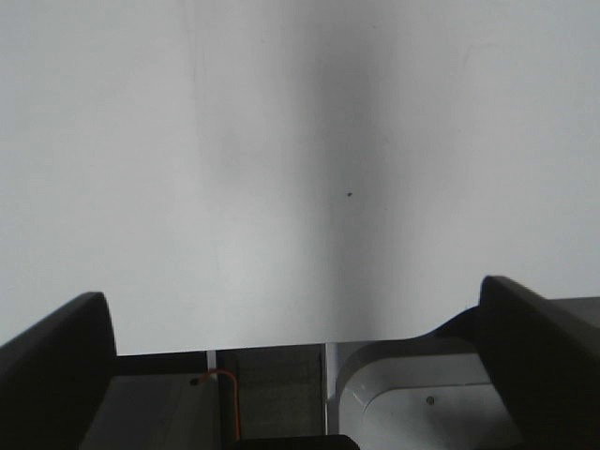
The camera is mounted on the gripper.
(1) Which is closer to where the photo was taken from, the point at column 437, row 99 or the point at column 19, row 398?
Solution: point at column 19, row 398
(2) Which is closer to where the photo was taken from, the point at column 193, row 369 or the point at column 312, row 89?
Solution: point at column 312, row 89
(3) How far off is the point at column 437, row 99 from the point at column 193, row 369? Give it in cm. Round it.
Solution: 102
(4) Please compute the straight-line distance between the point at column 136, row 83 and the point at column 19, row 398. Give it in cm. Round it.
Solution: 26
